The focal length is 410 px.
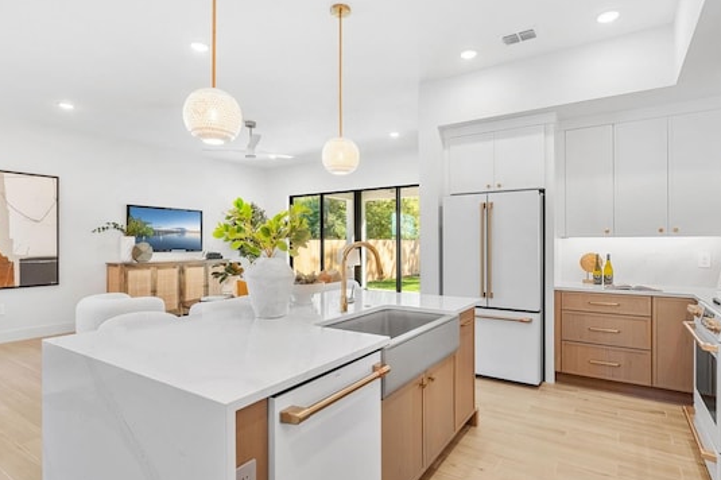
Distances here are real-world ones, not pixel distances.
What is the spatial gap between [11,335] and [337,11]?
5.51 meters

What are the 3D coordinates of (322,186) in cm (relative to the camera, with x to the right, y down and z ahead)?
(-68, -98, 759)

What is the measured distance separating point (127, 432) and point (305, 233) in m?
1.10

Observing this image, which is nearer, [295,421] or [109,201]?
[295,421]

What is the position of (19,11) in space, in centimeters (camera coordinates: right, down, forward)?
(-226, -152, 283)

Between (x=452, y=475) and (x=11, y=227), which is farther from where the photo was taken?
(x=11, y=227)

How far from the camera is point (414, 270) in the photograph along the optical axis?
22.4 feet

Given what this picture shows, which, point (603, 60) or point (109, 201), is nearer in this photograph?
point (603, 60)

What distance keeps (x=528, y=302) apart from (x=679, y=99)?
6.64 feet

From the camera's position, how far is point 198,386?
1.06 metres

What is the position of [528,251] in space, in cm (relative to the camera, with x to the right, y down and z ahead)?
(145, 10, 344)

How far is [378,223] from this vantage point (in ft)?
23.3

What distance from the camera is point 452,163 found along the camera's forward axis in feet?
13.0

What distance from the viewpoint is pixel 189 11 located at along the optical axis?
111 inches

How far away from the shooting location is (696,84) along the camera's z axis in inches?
115

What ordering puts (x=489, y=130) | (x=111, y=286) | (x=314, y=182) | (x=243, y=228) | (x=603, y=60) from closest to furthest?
(x=243, y=228), (x=603, y=60), (x=489, y=130), (x=111, y=286), (x=314, y=182)

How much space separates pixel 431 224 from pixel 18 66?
3.92m

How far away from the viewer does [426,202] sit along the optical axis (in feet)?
12.9

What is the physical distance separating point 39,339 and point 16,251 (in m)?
1.15

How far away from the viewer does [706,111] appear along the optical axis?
316 cm

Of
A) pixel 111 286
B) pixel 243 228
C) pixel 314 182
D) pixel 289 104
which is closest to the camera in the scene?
pixel 243 228

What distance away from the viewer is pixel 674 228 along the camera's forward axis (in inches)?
130

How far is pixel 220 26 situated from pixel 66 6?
37.0 inches
